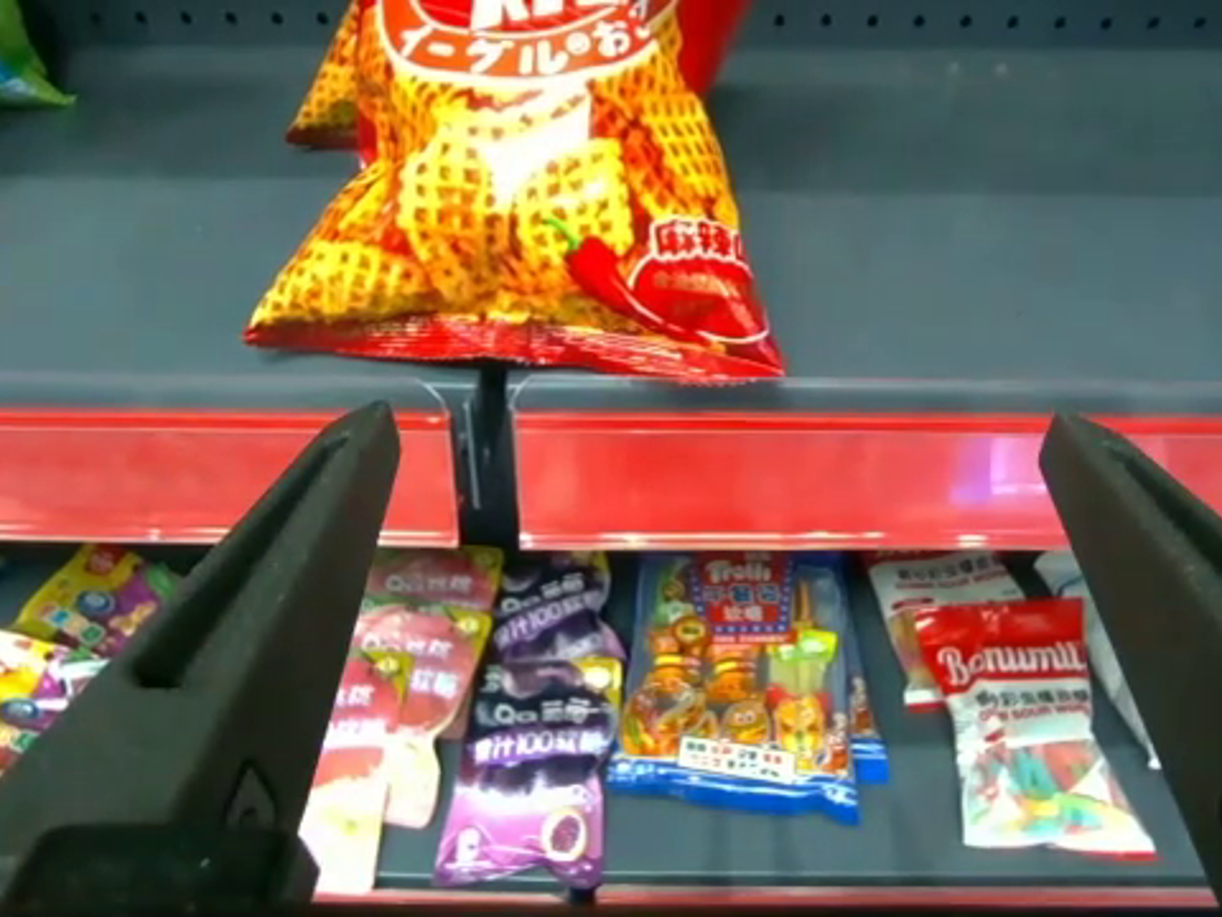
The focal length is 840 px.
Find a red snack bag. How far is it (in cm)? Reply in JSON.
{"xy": [1001, 648], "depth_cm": 63.9}
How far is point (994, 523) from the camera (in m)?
0.236
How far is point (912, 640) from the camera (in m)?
0.649
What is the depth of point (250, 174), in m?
0.326
